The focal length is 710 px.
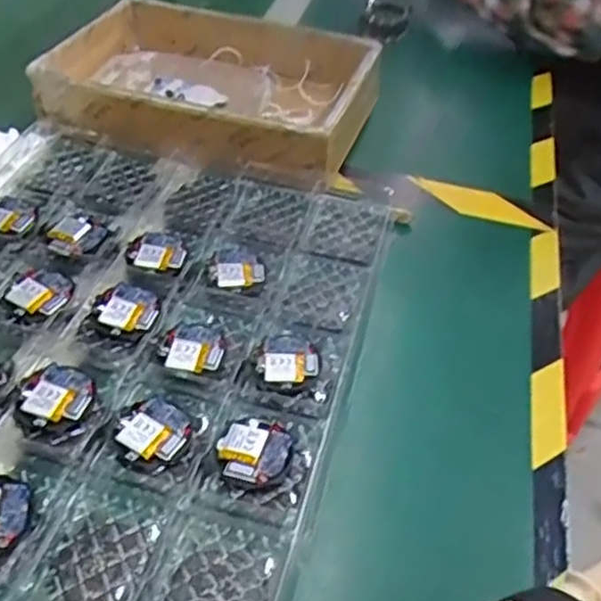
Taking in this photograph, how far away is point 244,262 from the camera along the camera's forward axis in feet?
1.603

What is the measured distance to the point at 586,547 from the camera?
1335 millimetres

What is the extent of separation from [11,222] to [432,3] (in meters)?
0.642

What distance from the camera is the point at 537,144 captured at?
69.9 cm

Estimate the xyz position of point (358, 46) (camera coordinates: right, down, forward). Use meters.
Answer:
(0.054, -0.235, 0.655)

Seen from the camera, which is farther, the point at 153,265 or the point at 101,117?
the point at 101,117

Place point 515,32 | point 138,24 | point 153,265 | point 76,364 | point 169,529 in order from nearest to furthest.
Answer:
point 169,529, point 76,364, point 153,265, point 138,24, point 515,32

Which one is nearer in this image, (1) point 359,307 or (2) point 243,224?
(1) point 359,307

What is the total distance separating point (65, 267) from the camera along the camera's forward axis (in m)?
0.470

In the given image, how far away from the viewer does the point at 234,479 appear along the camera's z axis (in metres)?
0.373

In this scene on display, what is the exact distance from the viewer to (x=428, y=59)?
793 millimetres

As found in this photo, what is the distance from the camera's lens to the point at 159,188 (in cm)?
56.0

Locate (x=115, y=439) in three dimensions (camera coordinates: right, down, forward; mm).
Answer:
(-100, 75, 385)

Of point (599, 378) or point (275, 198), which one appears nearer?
point (275, 198)

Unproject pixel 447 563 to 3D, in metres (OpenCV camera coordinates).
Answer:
(0.149, 0.266, 0.728)

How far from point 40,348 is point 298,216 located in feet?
0.683

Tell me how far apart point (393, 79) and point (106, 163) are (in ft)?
1.332

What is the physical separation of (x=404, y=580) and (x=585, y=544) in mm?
752

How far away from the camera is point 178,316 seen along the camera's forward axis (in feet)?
1.502

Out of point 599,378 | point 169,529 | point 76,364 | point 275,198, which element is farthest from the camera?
point 599,378

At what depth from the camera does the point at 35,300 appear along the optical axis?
1.466 ft

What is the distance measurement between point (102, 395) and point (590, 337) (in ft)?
3.513

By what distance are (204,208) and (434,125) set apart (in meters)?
0.358
